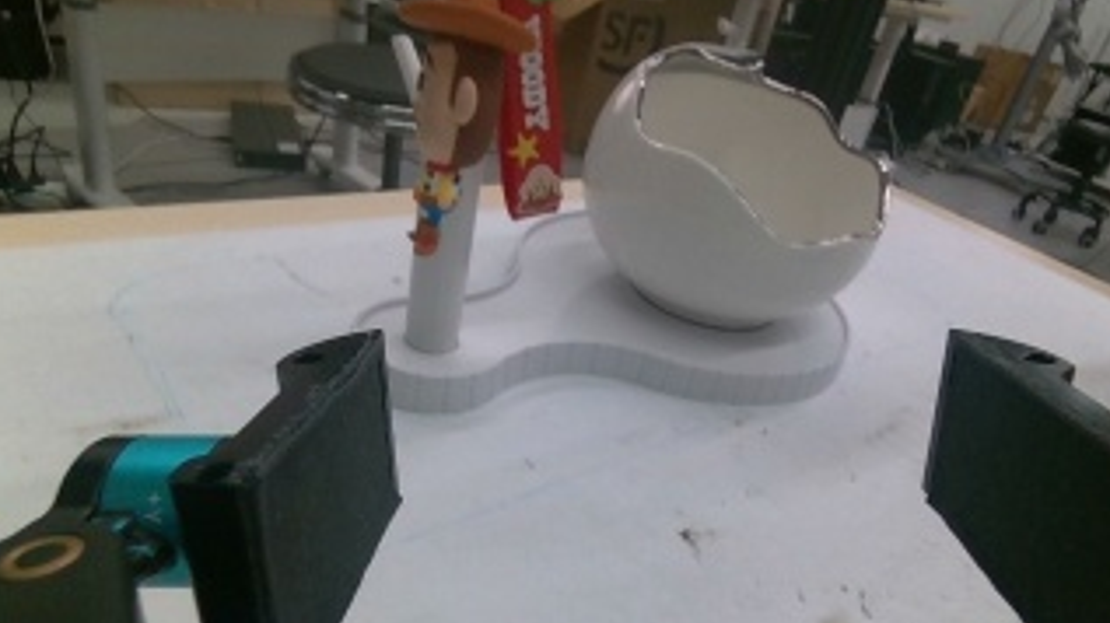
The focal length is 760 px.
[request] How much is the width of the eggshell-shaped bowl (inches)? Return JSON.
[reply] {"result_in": 4.9}
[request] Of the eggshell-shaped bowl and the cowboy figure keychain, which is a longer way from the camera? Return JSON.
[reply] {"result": "eggshell-shaped bowl"}
